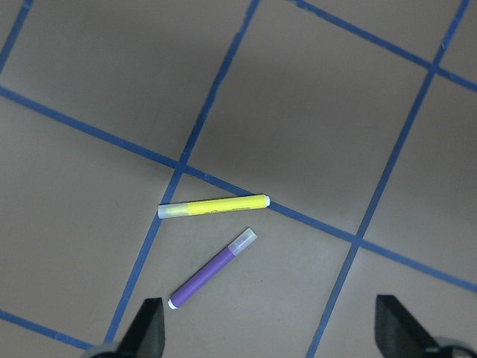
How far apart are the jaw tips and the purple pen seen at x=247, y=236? Looks like 9.4 inches.
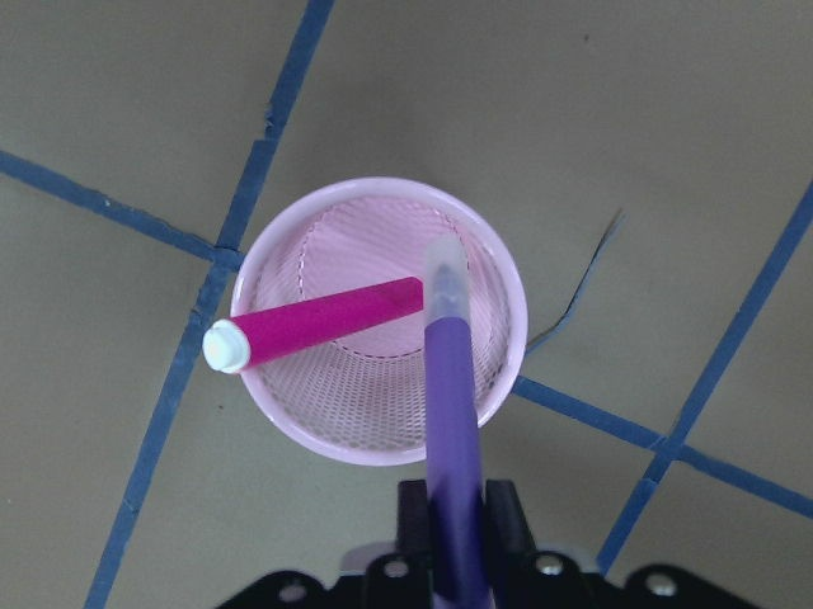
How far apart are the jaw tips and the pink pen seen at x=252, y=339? Looks like 2.9 inches.
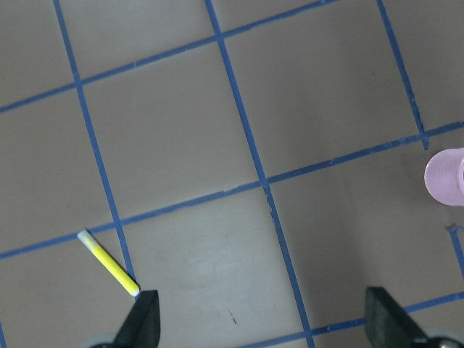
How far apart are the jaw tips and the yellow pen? Looks like 17.6 inches.
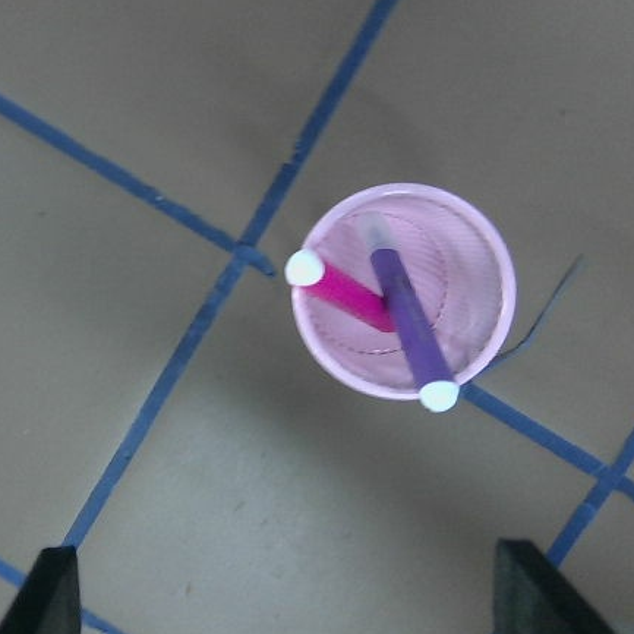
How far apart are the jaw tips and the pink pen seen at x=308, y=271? Looks like 7.0 inches.
